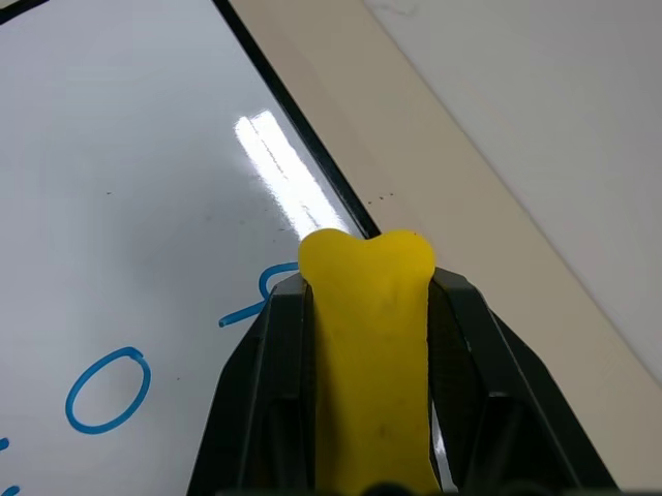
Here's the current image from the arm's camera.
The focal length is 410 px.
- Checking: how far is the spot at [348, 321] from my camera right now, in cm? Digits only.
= 8.4
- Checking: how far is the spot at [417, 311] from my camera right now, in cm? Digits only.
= 8.5
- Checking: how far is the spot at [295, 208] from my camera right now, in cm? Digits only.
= 12.9
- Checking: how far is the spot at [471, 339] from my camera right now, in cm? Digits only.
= 6.8
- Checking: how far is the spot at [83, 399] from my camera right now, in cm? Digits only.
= 11.6
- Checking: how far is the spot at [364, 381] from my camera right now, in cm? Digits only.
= 8.1
